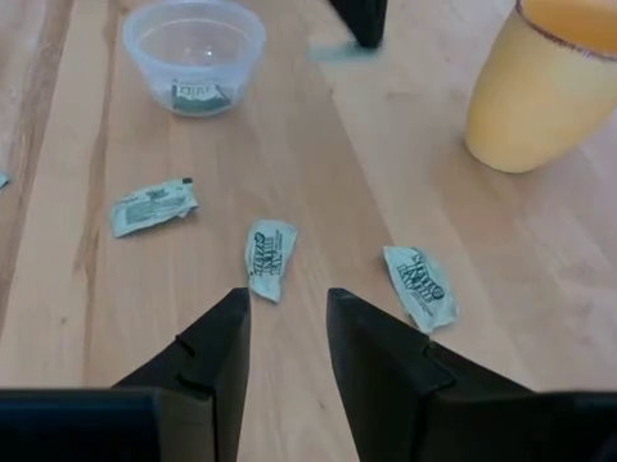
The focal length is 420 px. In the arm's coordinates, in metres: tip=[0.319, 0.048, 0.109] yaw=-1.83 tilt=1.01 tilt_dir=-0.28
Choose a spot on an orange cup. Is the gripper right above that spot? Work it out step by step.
Orange cup: pixel (571, 59)
Where the gripper would land: (264, 417)
Gap right in the image ≈ 0.173 m
Gap up in the image ≈ 0.167 m
Image right, in the arm's axes = (cos(yaw), sin(yaw)) = (cos(-1.83), sin(-1.83)) = (-0.256, -0.967)
Image up, in the arm's axes = (-sin(yaw), cos(yaw)) = (0.967, -0.256)
Move = gap right × image right + gap up × image up = 0.173 × (-0.256, -0.967) + 0.167 × (0.967, -0.256) = (0.117, -0.210) m
Goal = tip + move = (0.319, 0.048) + (0.117, -0.210) = (0.436, -0.162) m
Length of the move = √(0.117² + (-0.210)²) = 0.240 m
Lined up (within 0.02 m)? 0.240 ≥ 0.02, so no
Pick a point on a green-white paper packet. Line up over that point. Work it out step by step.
Green-white paper packet: pixel (417, 275)
Where the gripper would land: (264, 417)
Gap right in the image ≈ 0.094 m
Gap up in the image ≈ 0.081 m
Image right, in the arm's axes = (cos(yaw), sin(yaw)) = (cos(-1.83), sin(-1.83)) = (-0.256, -0.967)
Image up, in the arm's axes = (-sin(yaw), cos(yaw)) = (0.967, -0.256)
Move = gap right × image right + gap up × image up = 0.094 × (-0.256, -0.967) + 0.081 × (0.967, -0.256) = (0.054, -0.112) m
Goal = tip + move = (0.319, 0.048) + (0.054, -0.112) = (0.373, -0.064) m
Length of the move = √(0.054² + (-0.112)²) = 0.124 m
Lined up already (within 0.02 m)? 0.124 ≥ 0.02, so no
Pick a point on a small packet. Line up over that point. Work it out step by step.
Small packet: pixel (160, 203)
Where the gripper would land: (264, 417)
Gap right in the image ≈ -0.066 m
Gap up in the image ≈ 0.128 m
Image right, in the arm's axes = (cos(yaw), sin(yaw)) = (cos(-1.83), sin(-1.83)) = (-0.256, -0.967)
Image up, in the arm's axes = (-sin(yaw), cos(yaw)) = (0.967, -0.256)
Move = gap right × image right + gap up × image up = -0.066 × (-0.256, -0.967) + 0.128 × (0.967, -0.256) = (0.141, 0.031) m
Goal = tip + move = (0.319, 0.048) + (0.141, 0.031) = (0.460, 0.079) m
Length of the move = √(0.141² + 0.031²) = 0.144 m
Lined up already (within 0.02 m)? 0.144 ≥ 0.02, so no
